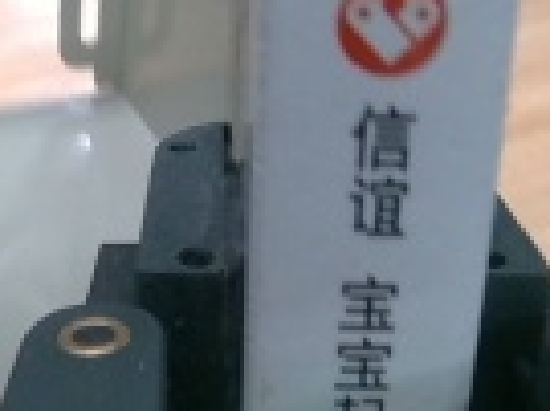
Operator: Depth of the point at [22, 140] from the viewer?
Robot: Around 297mm
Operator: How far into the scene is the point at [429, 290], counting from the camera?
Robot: Around 70mm
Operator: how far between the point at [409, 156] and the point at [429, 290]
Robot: Around 11mm
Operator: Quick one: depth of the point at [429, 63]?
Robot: Around 63mm
